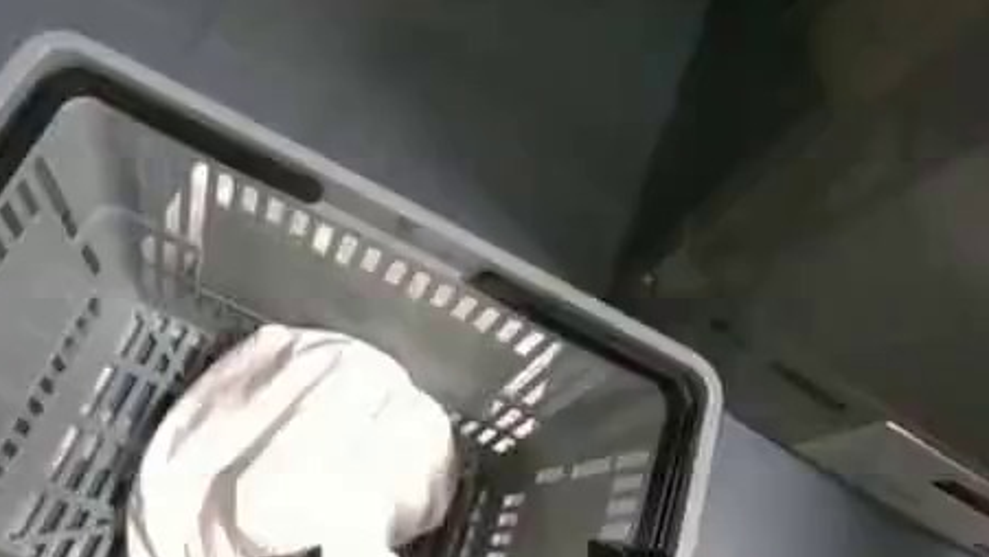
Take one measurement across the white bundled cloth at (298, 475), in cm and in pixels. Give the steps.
Real span: about 25.0 cm
Endpoints: (134, 483), (456, 469)
Apparent span = sqrt((456 - 134)^2 + (483 - 469)^2) = 322 px
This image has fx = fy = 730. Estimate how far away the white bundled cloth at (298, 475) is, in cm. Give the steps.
Distance = focal length * real span / apparent span = 730 * 25.0 / 322 = 56.7 cm
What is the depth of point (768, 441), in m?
0.787
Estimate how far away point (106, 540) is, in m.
0.561
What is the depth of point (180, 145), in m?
0.447
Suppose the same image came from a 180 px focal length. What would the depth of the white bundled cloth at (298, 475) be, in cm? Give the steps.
Distance = focal length * real span / apparent span = 180 * 25.0 / 322 = 14.0 cm
